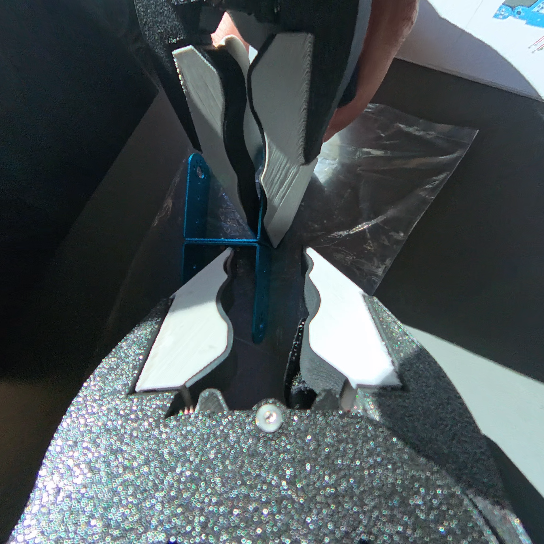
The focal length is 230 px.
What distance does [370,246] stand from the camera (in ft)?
0.466

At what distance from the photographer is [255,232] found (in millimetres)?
149

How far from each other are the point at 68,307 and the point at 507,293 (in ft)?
1.094

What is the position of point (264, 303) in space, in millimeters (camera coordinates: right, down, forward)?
(-5, 21, 149)

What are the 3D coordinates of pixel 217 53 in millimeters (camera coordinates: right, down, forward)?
(-23, -92, 97)

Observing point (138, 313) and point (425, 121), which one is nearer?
point (425, 121)

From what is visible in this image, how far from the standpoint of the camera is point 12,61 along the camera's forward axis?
14.6cm

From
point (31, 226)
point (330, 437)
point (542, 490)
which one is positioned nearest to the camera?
point (330, 437)

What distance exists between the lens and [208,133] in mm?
112

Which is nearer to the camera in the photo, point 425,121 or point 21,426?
point 425,121

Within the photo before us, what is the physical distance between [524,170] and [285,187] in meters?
0.129

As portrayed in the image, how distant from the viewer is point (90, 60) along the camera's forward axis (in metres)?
0.182

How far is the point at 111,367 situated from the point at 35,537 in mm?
33

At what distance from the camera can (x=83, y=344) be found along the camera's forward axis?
8.25 inches

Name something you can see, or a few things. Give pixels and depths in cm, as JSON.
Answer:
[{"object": "bag", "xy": [382, 188], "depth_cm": 14.0}, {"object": "bracket", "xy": [260, 294], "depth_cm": 14.1}, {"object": "dark table", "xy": [471, 235], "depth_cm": 12.7}]

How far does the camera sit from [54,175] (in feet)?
0.614

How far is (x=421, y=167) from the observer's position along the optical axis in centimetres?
13.5

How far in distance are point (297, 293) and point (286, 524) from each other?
12.0cm
